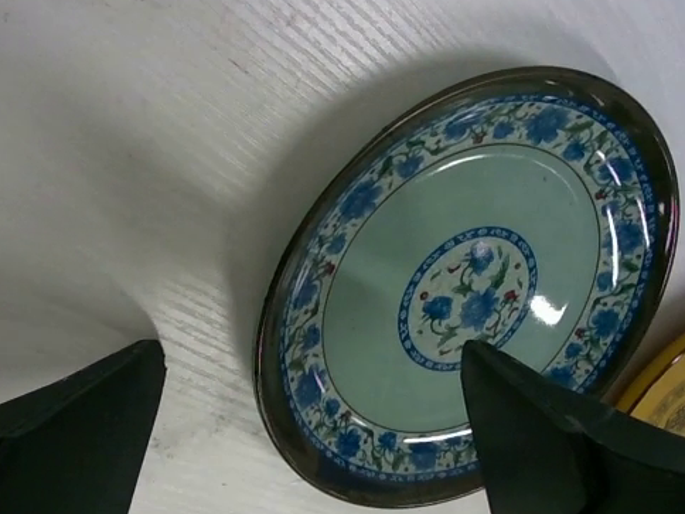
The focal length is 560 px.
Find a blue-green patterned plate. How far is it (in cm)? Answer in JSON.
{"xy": [507, 217], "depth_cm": 17.2}
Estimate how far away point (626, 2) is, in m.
0.16
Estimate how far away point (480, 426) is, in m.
0.12
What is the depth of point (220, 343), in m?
0.16
